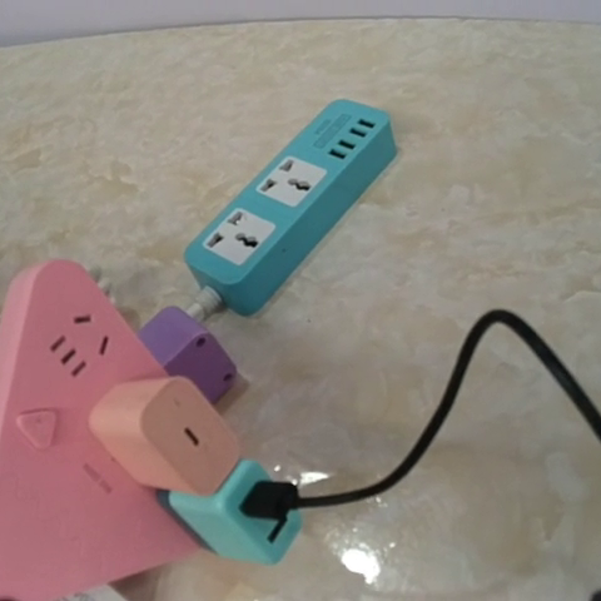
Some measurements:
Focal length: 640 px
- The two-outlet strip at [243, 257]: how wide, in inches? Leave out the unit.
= 2.3
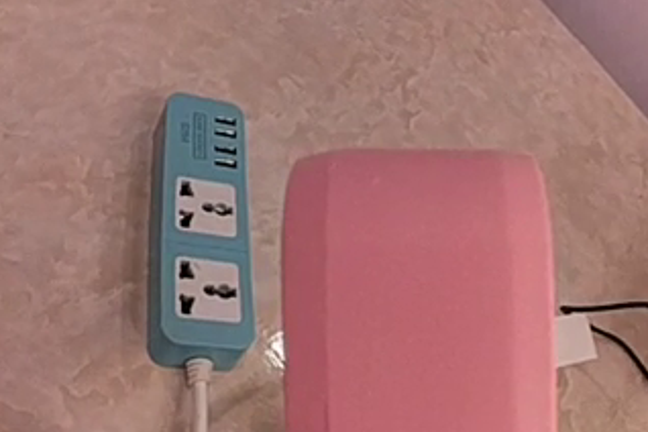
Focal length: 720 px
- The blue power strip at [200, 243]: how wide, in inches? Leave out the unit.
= 2.1
